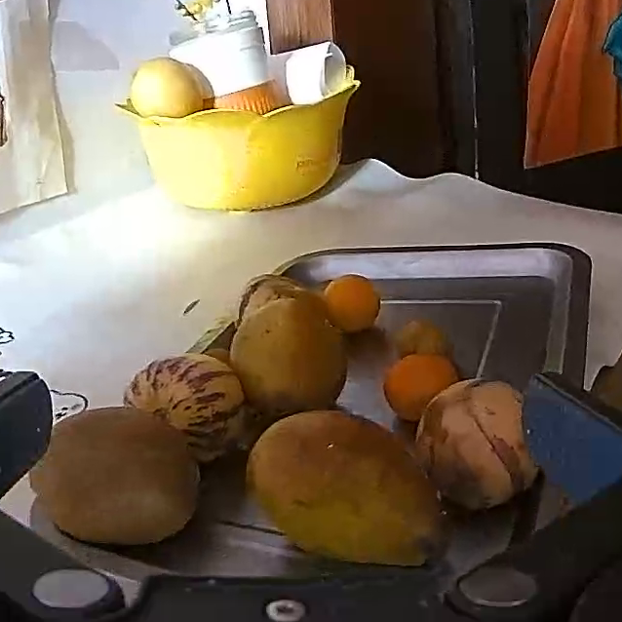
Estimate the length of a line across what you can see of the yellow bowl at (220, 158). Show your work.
Actual span ~ 16.1 cm
Opposite edges: (149, 162), (340, 135)
Span in the image = sqrt((340 - 149)**2 + (162 - 135)**2) = 193 px
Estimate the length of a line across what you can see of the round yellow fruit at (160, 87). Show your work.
Actual span ~ 6.2 cm
Opposite edges: (130, 87), (208, 87)
Span in the image = 208 - 130 = 78 px
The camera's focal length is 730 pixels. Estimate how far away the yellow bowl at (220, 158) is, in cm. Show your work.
Distance = focal length * actual span / span in the image = 730 * 16.1 / 193 = 60.9 cm
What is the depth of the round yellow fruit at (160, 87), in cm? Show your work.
Distance = focal length * actual span / span in the image = 730 * 6.2 / 78 = 58.0 cm
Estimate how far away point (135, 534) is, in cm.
24.5
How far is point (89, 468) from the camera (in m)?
0.250
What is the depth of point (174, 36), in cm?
60.8
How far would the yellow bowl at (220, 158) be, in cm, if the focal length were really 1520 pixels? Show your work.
Distance = focal length * actual span / span in the image = 1520 * 16.1 / 193 = 126.8 cm
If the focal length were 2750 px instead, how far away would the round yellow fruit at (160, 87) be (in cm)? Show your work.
Distance = focal length * actual span / span in the image = 2750 * 6.2 / 78 = 218.6 cm
